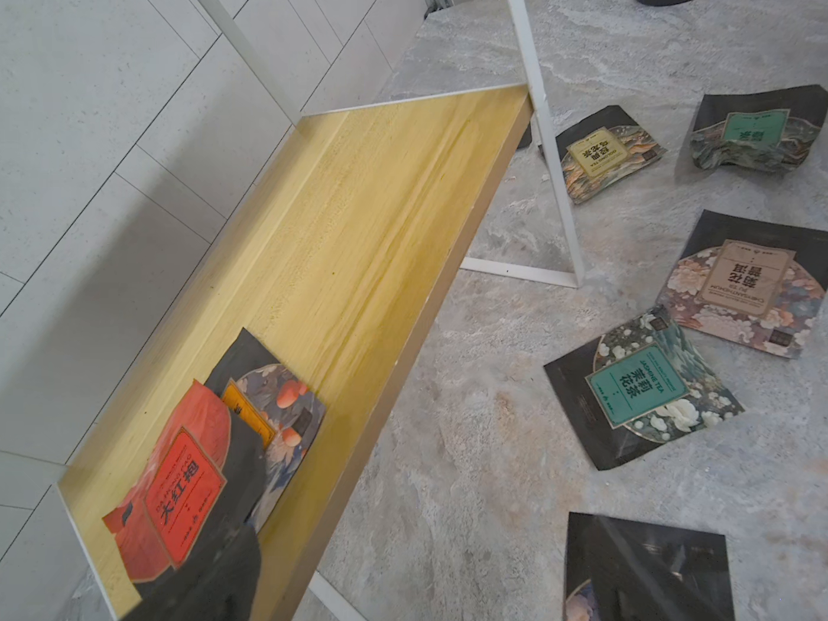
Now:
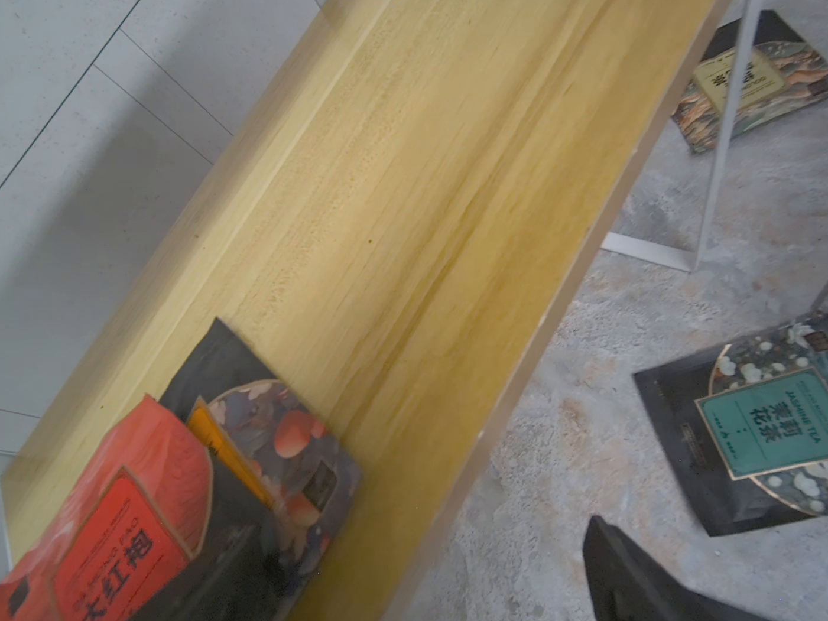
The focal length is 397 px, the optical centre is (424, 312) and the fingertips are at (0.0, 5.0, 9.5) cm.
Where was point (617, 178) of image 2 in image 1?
[464, 222]
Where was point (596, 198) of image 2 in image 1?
[454, 233]
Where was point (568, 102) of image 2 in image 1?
[442, 184]
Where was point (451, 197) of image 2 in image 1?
[380, 242]
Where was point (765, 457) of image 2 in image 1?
[631, 408]
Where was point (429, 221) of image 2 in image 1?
[368, 257]
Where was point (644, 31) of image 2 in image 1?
[479, 143]
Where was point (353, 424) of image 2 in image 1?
[323, 381]
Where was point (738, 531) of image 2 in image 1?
[618, 464]
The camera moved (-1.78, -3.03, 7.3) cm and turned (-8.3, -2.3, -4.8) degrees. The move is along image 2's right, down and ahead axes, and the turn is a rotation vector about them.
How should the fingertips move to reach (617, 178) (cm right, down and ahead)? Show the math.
In image 1: (464, 222)
Lens distortion: small
With the camera's turn undone = (464, 222) rotated by (8.3, 2.3, 4.8) degrees = (493, 163)
Disparity in x = 493 − 617 = -124 px
Pixels from centre = 493 − 424 = 69 px
Depth = (focal length × move right − pixels from centre × move ahead) / disparity = (397 × (-1.78) − 69 × 7.3) / (-124) = (-706.66 − 503.7) / (-124) = -1210.36 / (-124) = 9.8 cm
Right of the camera ≈ 4.8 cm
Down from the camera ≈ -3.1 cm
From the fingertips = (right, down, depth) − fingertips = (4.8, -3.1, 9.8) − (0.0, 5.0, 9.5) = (4.8, -8.1, 0.3) cm
Would the fingertips close on that exact spot? no
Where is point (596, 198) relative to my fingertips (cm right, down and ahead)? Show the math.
In image 1: (454, 233)
Lens distortion: small
With the camera's turn undone = (454, 233) rotated by (8.3, 2.3, 4.8) degrees = (481, 174)
Disparity in x = 481 − 596 = -115 px
Pixels from centre = 481 − 424 = 57 px
Depth = (focal length × move right − pixels from centre × move ahead) / disparity = (397 × (-1.78) − 57 × 7.3) / (-115) = (-706.66 − 416.1) / (-115) = -1122.76 / (-115) = 9.8 cm
Right of the camera ≈ 4.2 cm
Down from the camera ≈ -2.6 cm
From the fingertips = (right, down, depth) − fingertips = (4.2, -2.6, 9.8) − (0.0, 5.0, 9.5) = (4.2, -7.6, 0.3) cm
Would the fingertips close on that exact spot? no
